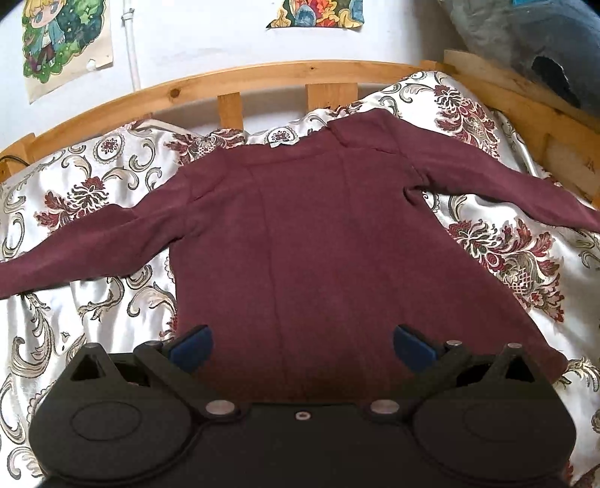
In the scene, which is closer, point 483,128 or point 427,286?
point 427,286

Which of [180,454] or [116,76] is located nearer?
[180,454]

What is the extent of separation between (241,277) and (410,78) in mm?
510

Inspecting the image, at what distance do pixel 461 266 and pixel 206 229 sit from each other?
12.30 inches

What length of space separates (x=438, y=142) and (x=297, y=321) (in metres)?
0.35

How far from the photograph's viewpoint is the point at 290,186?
1.266 feet

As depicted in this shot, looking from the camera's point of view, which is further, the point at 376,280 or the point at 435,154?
the point at 435,154

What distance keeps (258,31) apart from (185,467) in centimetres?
68.3

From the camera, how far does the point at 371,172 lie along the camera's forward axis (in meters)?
0.39

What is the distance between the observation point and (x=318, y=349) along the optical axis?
0.23 metres

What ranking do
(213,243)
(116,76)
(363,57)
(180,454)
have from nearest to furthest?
(180,454)
(213,243)
(116,76)
(363,57)

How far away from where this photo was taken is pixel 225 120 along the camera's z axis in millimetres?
515

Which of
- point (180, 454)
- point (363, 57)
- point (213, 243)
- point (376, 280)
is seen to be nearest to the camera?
point (180, 454)

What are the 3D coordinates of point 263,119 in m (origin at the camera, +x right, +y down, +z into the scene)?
(-0.088, -0.306, 0.557)

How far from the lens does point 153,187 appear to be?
0.42 m

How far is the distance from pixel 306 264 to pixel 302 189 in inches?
4.91

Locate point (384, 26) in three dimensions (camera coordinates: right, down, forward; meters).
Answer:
(0.200, -0.581, 0.500)

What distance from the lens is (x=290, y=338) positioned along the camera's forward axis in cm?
24.4

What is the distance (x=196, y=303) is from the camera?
0.28m

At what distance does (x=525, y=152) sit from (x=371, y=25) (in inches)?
18.31

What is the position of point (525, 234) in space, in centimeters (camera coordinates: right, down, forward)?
(28.3, -3.2, 27.6)

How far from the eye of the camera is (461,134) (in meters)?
0.39

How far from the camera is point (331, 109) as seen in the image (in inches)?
21.99
